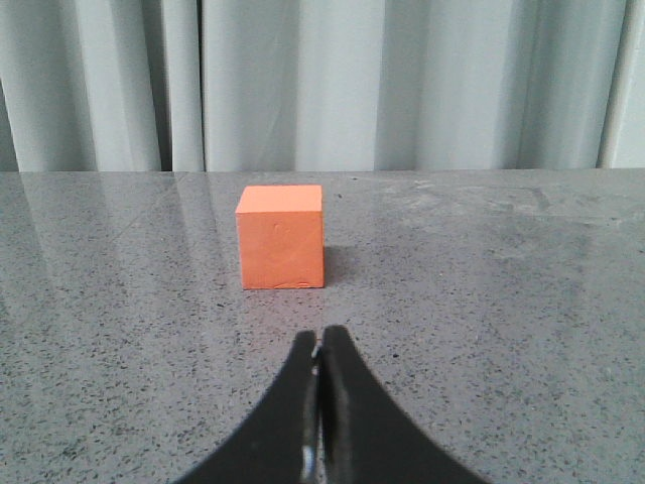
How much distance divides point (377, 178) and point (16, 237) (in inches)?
15.66

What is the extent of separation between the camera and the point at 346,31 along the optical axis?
60.8 cm

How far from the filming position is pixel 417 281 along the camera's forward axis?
369mm

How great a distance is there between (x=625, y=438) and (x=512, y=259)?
0.627 ft

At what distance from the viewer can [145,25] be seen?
630 millimetres

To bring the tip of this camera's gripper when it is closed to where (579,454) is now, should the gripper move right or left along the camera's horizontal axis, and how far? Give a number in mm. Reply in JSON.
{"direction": "right", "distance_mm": 111}

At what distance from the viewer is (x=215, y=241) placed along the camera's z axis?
446mm

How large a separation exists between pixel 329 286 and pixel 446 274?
92 millimetres

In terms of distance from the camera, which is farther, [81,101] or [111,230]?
[81,101]

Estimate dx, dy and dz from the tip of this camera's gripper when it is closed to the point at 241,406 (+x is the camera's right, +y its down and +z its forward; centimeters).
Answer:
(-4.2, 5.6, 13.1)

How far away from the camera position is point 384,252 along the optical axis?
41.9 centimetres

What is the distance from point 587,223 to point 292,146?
1.235ft

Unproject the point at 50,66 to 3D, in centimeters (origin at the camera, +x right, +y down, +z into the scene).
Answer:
(-35.4, -21.7, 66.1)

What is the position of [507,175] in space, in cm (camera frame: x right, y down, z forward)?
(24.0, -7.0, 63.7)

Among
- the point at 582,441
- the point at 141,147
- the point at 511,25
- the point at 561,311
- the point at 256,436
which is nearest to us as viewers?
the point at 256,436

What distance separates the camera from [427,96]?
0.641 metres

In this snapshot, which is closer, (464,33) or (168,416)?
(168,416)

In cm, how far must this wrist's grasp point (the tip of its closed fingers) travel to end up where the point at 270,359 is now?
17.5

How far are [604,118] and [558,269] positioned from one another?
36.1cm

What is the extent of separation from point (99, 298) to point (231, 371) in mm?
134

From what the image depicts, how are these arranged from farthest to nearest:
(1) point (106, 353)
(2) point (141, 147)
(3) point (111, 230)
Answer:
(2) point (141, 147) → (3) point (111, 230) → (1) point (106, 353)

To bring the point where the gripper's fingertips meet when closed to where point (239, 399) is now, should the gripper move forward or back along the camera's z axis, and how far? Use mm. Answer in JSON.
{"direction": "forward", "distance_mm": 136}

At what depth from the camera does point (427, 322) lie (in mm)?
318

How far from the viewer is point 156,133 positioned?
0.678 meters

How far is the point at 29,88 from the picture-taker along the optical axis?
0.650m

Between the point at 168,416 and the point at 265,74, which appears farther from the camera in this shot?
the point at 265,74

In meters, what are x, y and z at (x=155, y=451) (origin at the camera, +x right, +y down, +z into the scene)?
(-0.073, 0.098, 0.222)
